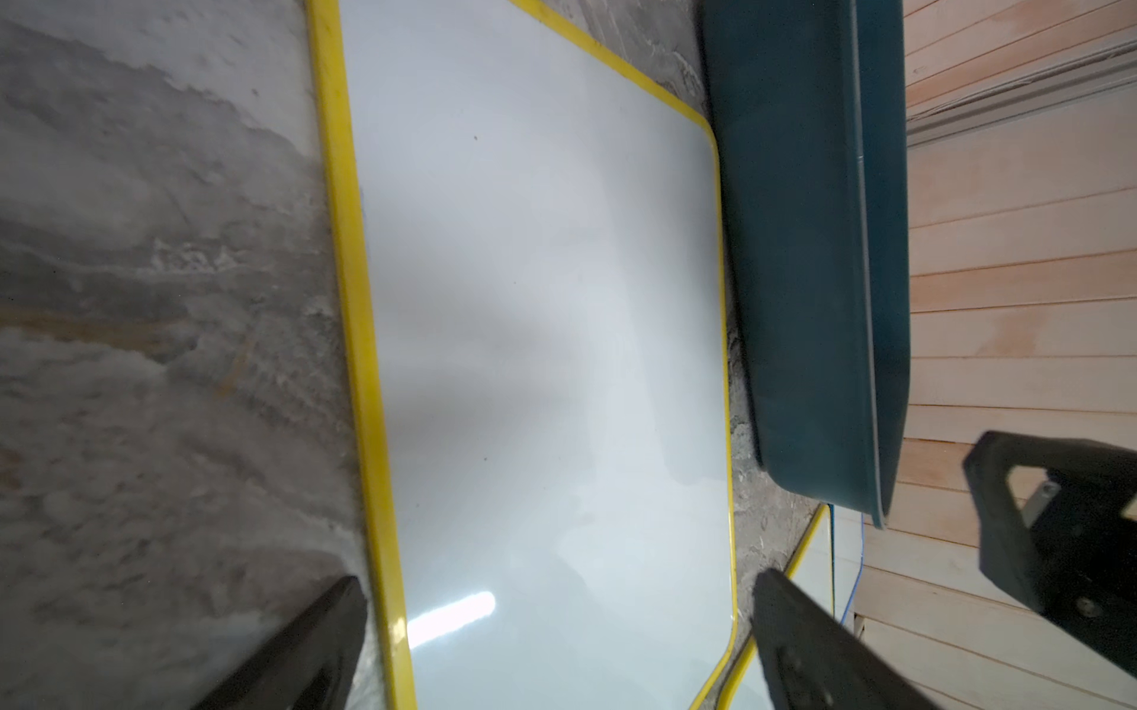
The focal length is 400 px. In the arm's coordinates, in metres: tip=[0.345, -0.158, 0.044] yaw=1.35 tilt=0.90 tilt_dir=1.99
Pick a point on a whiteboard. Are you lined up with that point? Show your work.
Whiteboard: pixel (539, 173)
Spot straight below the gripper: (477, 544)
Offset right in the image ≈ 0.022 m
Offset up in the image ≈ 0.112 m
Image right, in the arm's axes = (cos(yaw), sin(yaw)) = (cos(1.35), sin(1.35)) = (0.219, 0.976)
Image up, in the arm's axes = (-sin(yaw), cos(yaw)) = (-0.976, 0.219)
Move = offset right × image right + offset up × image up = 0.022 × (0.219, 0.976) + 0.112 × (-0.976, 0.219) = (-0.104, 0.046) m
Target = tip + move = (0.345, -0.158) + (-0.104, 0.046) = (0.241, -0.112) m
Distance to move = √((-0.104)² + 0.046²) = 0.114 m
Lined up (within 0.02 m)? 0.114 ≥ 0.02, so no
